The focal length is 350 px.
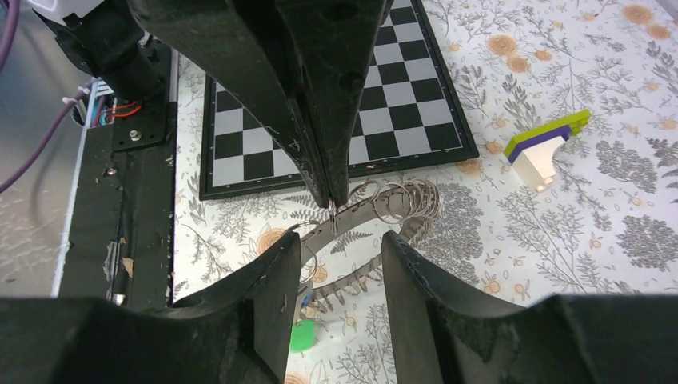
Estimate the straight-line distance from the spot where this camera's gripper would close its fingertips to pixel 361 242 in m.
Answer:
0.23

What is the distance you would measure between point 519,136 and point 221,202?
0.34 metres

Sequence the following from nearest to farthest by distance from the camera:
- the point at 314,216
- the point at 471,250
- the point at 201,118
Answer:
1. the point at 471,250
2. the point at 314,216
3. the point at 201,118

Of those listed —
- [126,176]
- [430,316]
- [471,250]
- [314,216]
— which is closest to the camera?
[430,316]

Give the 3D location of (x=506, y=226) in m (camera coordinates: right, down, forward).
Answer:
(0.175, 0.032, 0.367)

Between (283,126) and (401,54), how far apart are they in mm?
387

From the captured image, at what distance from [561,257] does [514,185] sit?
89 millimetres

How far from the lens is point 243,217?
0.39 metres

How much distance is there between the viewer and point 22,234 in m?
0.40

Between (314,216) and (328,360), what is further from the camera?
(314,216)

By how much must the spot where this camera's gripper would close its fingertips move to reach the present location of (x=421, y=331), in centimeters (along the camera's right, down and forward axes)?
(1.8, 1.1, -7.6)

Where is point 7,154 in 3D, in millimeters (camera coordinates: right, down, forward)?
(-448, -55, 458)

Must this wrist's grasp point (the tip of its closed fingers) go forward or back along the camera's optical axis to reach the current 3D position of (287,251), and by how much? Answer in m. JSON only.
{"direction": "back", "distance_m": 0.032}

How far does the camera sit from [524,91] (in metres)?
0.44

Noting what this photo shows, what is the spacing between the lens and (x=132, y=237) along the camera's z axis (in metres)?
0.39

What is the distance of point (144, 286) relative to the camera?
366 mm

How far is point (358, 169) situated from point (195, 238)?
199mm

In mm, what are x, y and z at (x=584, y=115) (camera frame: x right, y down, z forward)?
(270, -90, 382)

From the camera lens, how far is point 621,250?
347 millimetres

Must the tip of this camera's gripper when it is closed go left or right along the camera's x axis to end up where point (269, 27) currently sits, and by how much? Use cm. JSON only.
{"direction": "left", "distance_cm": 1.8}

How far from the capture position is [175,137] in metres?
0.45

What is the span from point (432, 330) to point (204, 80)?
514mm

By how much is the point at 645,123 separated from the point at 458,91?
0.22 meters

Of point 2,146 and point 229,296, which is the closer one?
point 229,296

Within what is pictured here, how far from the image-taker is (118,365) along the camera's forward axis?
35 millimetres

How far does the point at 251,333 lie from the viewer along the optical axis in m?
0.07

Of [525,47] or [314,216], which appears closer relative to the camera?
[314,216]
